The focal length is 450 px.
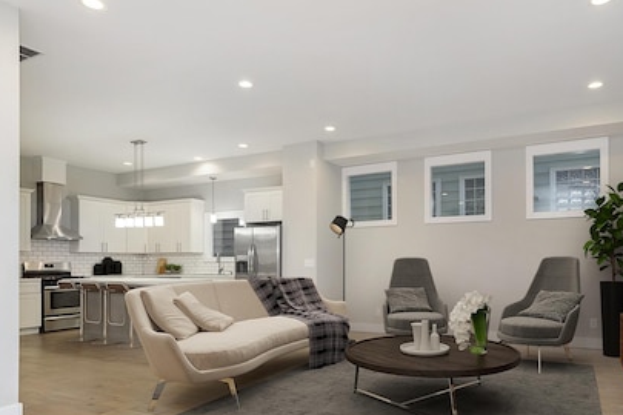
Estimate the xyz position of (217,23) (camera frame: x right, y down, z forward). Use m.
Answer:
(-0.66, -1.33, 3.53)

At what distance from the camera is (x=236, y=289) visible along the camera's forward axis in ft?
15.6

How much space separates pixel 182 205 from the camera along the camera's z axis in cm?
877

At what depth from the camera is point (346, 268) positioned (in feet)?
22.7

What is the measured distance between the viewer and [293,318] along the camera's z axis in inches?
178

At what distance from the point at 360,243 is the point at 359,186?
0.90m

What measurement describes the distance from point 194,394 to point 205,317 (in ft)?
2.06

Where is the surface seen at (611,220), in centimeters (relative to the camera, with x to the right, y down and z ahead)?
(332, 14, 458)

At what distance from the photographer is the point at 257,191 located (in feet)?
25.7

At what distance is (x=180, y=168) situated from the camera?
8.41 metres

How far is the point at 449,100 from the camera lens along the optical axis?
4.83 m

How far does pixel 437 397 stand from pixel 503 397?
1.67 feet

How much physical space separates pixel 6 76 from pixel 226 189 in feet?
17.8

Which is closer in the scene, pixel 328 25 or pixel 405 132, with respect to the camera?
pixel 328 25

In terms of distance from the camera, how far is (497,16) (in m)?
3.18

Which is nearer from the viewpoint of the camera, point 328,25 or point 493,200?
point 328,25

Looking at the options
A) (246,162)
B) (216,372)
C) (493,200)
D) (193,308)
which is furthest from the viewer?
(246,162)

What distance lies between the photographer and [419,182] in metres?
6.41

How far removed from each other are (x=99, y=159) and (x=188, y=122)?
9.48 ft

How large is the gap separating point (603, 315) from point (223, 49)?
186 inches

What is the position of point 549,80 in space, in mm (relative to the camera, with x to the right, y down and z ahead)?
(2317, -1224, 4204)

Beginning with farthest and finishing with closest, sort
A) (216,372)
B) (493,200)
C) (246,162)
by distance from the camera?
(246,162), (493,200), (216,372)
